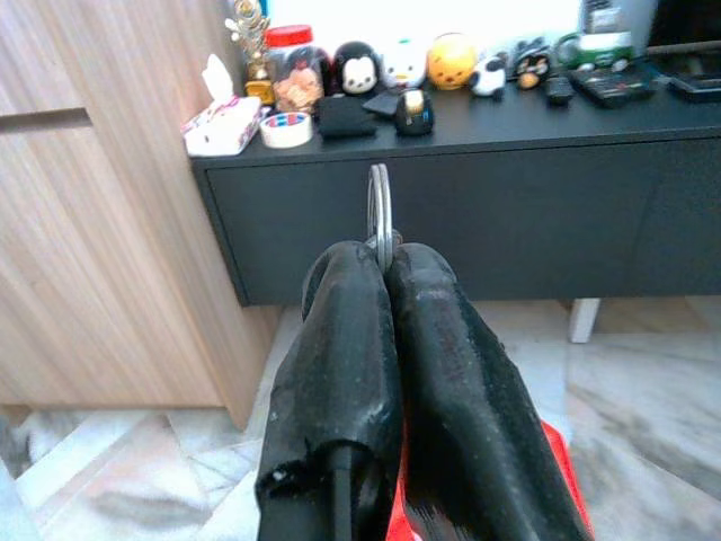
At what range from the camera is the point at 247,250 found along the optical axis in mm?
902

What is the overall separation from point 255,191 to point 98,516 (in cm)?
69.8

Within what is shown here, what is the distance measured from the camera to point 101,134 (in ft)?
1.968

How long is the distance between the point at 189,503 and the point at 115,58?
31.05 inches

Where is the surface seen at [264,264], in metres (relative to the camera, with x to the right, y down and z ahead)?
(-0.194, 0.004, 0.918)

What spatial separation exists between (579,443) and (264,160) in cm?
81.1

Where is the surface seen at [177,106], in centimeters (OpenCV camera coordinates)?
(-31.1, -26.3, 77.5)

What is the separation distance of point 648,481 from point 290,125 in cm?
91.2

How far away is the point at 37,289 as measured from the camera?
2.585ft

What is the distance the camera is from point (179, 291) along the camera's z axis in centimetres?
76.4

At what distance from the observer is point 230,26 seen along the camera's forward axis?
939 mm

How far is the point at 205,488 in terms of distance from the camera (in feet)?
2.955

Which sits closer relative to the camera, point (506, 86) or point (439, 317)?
point (439, 317)

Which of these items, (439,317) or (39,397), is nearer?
(439,317)

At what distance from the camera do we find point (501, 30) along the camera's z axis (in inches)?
39.43

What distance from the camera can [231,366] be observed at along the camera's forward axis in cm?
93.8

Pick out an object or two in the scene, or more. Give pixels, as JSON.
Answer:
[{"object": "thin metal key ring", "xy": [379, 209]}]

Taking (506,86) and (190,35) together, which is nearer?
(190,35)
